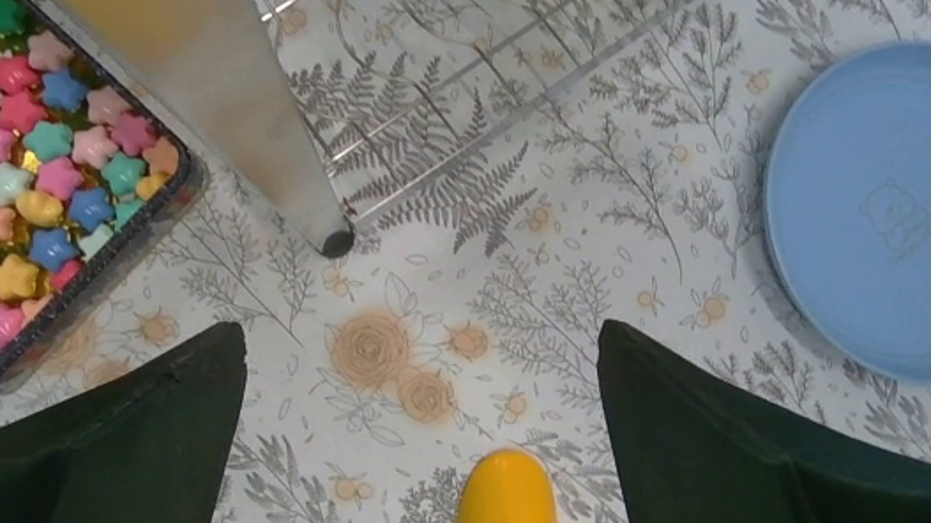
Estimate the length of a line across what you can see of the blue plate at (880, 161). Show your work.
Actual size ≈ 18.9 cm
Edge pixels: (878, 48), (878, 370)
Size in the image = 370 − 48 = 322 px
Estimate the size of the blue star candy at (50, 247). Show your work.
Actual size ≈ 2.3 cm
Edge pixels: (32, 261), (68, 235)
Size in the image = √((68 − 32)² + (261 − 235)²) = 44 px
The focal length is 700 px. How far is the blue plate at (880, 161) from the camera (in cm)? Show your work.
Depth = focal length × actual size ÷ size in the image = 700 × 18.9 ÷ 322 = 41.1 cm
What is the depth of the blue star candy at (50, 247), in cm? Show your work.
Depth = focal length × actual size ÷ size in the image = 700 × 2.3 ÷ 44 = 36.6 cm
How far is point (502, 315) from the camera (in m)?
0.398
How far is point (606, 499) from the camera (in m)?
0.395
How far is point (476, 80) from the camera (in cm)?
40.7
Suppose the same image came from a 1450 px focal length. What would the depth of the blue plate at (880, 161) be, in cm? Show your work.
Depth = focal length × actual size ÷ size in the image = 1450 × 18.9 ÷ 322 = 85.1 cm
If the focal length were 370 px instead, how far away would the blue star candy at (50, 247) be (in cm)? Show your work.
Depth = focal length × actual size ÷ size in the image = 370 × 2.3 ÷ 44 = 19.3 cm
